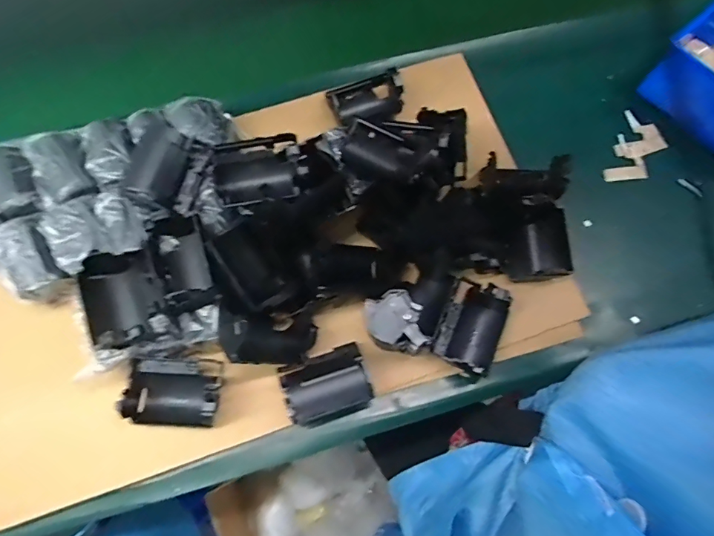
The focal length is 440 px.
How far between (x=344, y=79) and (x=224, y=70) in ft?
0.702

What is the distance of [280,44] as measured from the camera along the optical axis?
1.858ft

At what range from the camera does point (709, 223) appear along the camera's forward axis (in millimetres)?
436

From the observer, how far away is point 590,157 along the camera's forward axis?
44.1cm

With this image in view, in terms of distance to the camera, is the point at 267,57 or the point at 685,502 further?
the point at 267,57

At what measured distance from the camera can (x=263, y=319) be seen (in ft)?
1.230

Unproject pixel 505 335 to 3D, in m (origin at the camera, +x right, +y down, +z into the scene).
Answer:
(0.130, 0.060, 0.390)

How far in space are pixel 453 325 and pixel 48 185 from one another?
363 mm

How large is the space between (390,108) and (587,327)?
273 mm

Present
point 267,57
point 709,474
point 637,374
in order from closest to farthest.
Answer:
point 709,474 → point 637,374 → point 267,57

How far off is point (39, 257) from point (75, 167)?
8.3cm

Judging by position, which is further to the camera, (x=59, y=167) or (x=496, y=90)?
(x=496, y=90)

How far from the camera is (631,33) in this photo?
1.401 ft

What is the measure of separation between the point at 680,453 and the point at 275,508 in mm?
812

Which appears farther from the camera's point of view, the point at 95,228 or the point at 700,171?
the point at 700,171

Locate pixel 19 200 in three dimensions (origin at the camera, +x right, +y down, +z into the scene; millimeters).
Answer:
(-284, -57, 374)

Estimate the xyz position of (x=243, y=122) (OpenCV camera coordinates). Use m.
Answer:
(-0.111, -0.142, 0.432)

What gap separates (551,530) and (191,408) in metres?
0.265

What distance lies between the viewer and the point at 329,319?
38.8cm

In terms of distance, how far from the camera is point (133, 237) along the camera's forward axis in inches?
14.42

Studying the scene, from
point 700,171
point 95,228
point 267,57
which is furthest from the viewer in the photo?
point 267,57

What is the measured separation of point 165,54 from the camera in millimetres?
575

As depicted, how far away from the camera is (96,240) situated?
362mm
